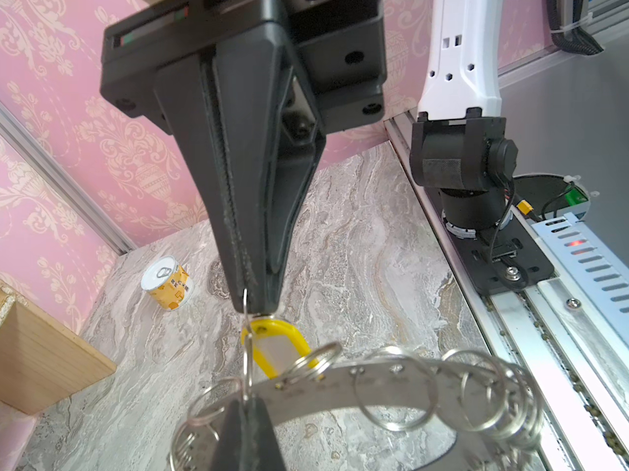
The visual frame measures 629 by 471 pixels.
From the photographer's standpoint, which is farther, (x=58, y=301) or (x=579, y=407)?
(x=58, y=301)

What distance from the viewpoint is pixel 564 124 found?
524mm

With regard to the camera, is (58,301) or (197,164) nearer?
(197,164)

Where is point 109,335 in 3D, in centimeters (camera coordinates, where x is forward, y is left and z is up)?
(59.9, 40.8, -18.7)

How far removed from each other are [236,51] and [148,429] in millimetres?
499

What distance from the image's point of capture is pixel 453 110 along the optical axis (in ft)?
1.176

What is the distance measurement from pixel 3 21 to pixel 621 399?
96.4 cm

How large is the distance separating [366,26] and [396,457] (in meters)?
0.336

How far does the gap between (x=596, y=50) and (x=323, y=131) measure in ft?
2.125

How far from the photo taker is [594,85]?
552mm

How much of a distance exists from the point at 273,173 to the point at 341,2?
56 mm

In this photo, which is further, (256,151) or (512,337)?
(512,337)

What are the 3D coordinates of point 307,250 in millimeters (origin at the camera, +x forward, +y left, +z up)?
(551, 17, -22)

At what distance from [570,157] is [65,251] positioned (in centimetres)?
92.6

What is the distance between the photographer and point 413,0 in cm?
58.5

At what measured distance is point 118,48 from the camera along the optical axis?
0.106 metres

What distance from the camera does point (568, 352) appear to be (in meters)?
0.345

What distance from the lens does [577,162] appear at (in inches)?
18.69

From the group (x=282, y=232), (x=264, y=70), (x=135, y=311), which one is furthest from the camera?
(x=135, y=311)

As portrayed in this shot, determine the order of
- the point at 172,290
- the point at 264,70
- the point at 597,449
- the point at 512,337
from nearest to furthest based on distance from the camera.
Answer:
the point at 264,70, the point at 597,449, the point at 512,337, the point at 172,290

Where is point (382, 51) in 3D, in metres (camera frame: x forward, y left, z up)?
(0.124, -0.023, 0.062)

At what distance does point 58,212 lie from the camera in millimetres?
692

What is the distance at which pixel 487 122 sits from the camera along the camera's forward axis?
34.8 cm
